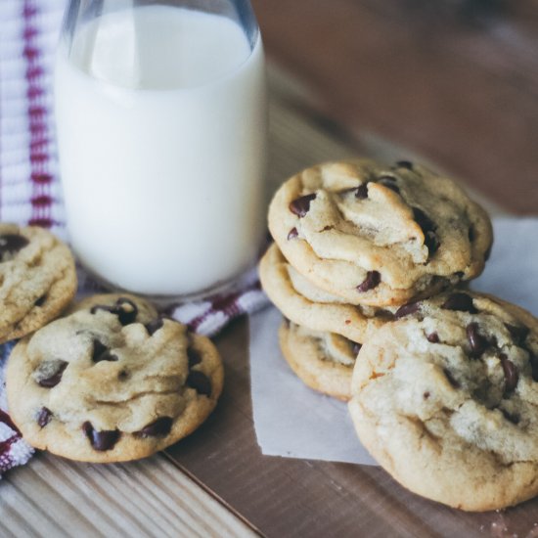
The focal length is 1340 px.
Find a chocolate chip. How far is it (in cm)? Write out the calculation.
Pixel: (426, 230)
Edge pixels: (417, 207), (435, 251)
Apparent size = √((435 - 417)² + (251 - 207)²) = 48 px
Physical size ≈ 1.5 cm
Depth = focal length · physical size / apparent size = 1340 · 1.5 / 48 = 41.9 cm
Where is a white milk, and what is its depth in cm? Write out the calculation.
Pixel: (162, 149)
Edge pixels: (155, 6), (170, 293)
Apparent size = √((170 - 155)² + (293 - 6)²) = 287 px
Physical size ≈ 9.3 cm
Depth = focal length · physical size / apparent size = 1340 · 9.3 / 287 = 43.4 cm
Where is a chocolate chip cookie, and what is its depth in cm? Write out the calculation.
Pixel: (379, 230)
Edge pixels: (269, 216), (490, 246)
Apparent size = √((490 - 269)² + (246 - 216)²) = 223 px
Physical size ≈ 6.9 cm
Depth = focal length · physical size / apparent size = 1340 · 6.9 / 223 = 41.5 cm
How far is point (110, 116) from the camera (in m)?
0.424
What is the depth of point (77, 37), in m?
0.434
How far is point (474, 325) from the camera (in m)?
0.403
